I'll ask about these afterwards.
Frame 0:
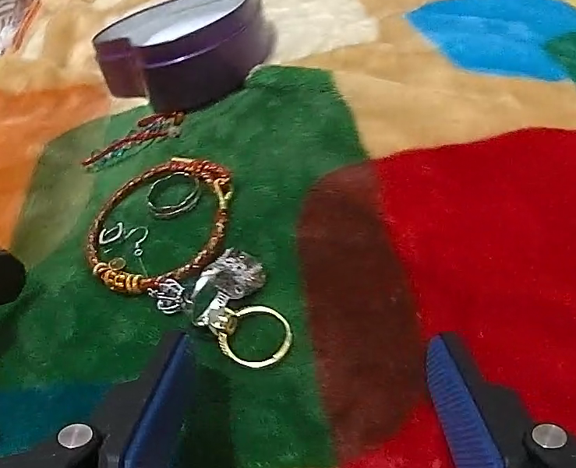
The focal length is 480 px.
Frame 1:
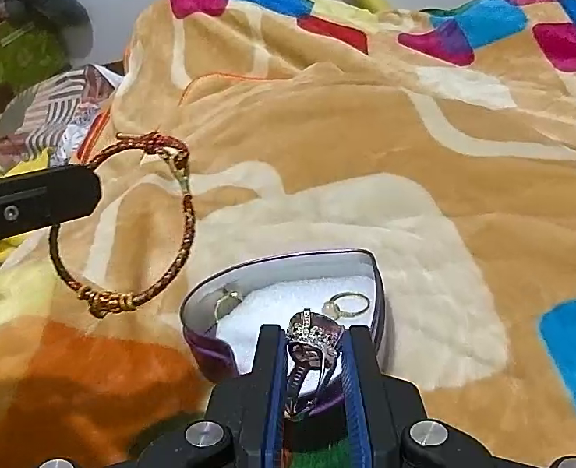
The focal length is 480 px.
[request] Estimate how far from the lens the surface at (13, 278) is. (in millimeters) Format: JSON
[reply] {"result_mm": 284}
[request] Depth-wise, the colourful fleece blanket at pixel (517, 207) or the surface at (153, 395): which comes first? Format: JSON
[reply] {"result": "surface at (153, 395)"}
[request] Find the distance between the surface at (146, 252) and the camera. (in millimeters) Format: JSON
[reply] {"result_mm": 314}
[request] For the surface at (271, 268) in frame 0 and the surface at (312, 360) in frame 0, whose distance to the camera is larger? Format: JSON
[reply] {"result": "surface at (271, 268) in frame 0"}
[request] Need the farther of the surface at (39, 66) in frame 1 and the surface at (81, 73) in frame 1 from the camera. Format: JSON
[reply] {"result": "surface at (39, 66) in frame 1"}
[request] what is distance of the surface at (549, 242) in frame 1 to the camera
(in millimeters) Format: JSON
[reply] {"result_mm": 246}
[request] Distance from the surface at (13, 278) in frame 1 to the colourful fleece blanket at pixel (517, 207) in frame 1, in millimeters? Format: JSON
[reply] {"result_mm": 330}
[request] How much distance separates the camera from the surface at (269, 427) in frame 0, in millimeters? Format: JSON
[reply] {"result_mm": 118}
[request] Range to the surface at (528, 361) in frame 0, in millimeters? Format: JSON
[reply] {"result_mm": 111}
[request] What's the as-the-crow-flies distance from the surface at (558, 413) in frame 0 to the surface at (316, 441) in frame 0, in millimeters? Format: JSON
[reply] {"result_mm": 62}
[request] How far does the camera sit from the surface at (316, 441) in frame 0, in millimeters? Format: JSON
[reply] {"result_mm": 113}
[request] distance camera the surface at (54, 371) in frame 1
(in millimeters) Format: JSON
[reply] {"result_mm": 218}
